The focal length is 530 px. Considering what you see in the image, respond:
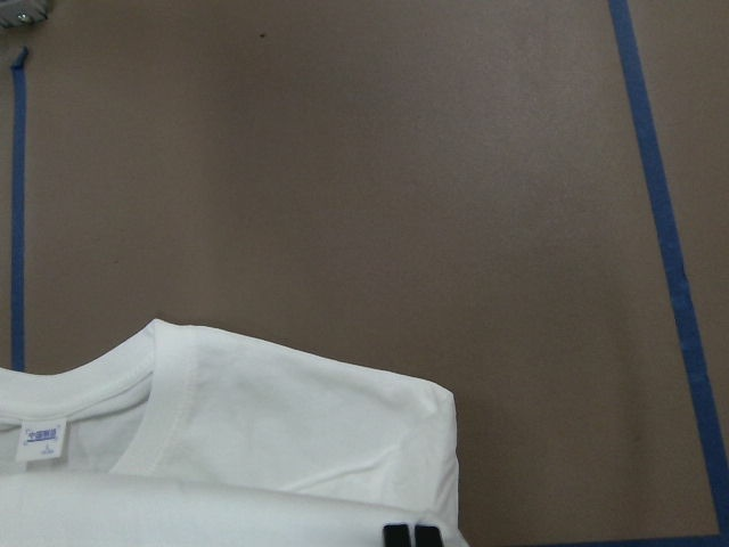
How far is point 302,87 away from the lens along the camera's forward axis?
33.5 centimetres

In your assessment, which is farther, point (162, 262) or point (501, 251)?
point (162, 262)

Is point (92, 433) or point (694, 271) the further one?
point (92, 433)

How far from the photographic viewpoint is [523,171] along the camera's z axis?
0.30 m

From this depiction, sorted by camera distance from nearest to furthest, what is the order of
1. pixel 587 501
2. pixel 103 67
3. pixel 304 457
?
pixel 587 501 → pixel 304 457 → pixel 103 67

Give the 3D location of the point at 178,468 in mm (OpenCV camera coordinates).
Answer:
(-109, 114, 305)

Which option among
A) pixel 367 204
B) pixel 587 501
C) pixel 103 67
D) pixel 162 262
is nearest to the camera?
pixel 587 501

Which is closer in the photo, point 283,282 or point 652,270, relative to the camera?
point 652,270

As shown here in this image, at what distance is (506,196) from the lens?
0.30 metres

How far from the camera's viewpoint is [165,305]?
327 millimetres

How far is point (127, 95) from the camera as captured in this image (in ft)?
1.18

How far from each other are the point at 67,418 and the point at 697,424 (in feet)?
1.16

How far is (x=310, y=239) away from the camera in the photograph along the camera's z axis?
1.034 ft

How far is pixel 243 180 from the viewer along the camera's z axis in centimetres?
33.1

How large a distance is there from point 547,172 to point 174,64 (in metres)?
0.25

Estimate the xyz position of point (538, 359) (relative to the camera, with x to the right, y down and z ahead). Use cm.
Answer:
(9.1, 4.6, 27.8)

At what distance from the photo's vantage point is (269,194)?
326 millimetres

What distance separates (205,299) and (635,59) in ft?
0.94

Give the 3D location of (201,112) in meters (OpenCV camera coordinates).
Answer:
(-0.108, -0.105, 0.346)

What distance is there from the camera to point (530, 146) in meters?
0.30

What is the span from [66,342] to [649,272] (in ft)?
1.14

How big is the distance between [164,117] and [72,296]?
0.433 feet

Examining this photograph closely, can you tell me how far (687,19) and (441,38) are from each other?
137 mm
